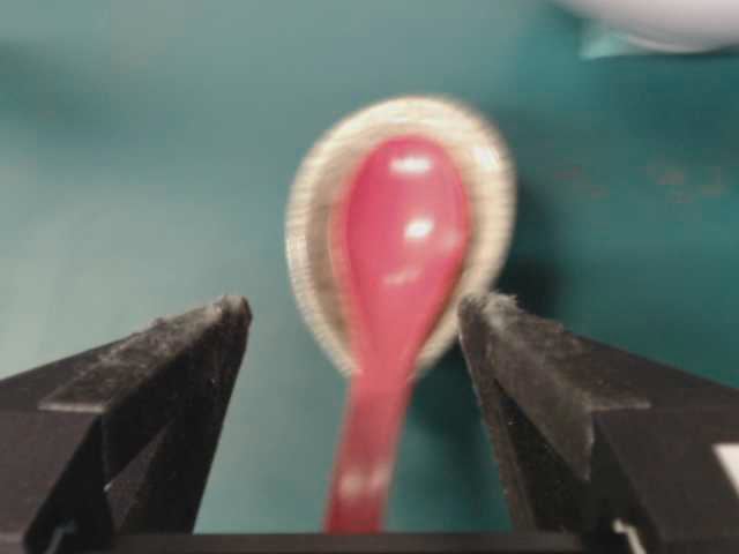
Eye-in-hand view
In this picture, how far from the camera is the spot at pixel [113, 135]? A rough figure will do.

About 11 inches

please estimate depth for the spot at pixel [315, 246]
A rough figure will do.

About 9 inches

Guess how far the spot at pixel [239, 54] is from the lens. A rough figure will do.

About 11 inches

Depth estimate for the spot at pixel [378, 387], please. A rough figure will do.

About 8 inches

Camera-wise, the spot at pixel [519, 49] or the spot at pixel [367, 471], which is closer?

The spot at pixel [367, 471]

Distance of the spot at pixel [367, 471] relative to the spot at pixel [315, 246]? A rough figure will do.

About 3 inches

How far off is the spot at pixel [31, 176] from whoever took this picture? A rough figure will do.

About 11 inches

